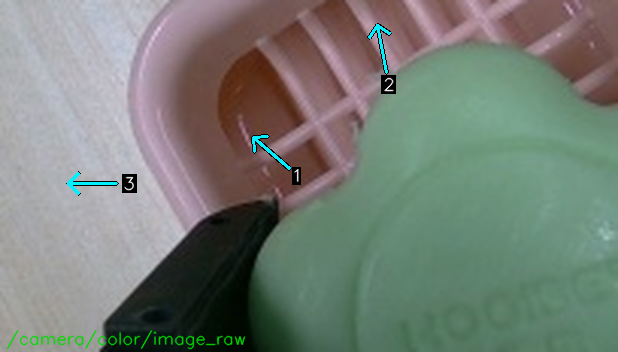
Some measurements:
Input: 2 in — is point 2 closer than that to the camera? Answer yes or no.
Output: No
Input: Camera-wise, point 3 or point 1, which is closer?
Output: Looking at point 3 and point 1, the camera sits closer to point 1.
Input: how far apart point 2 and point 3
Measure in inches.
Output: Going straight from point 2 to point 3 covers 3.1 in.
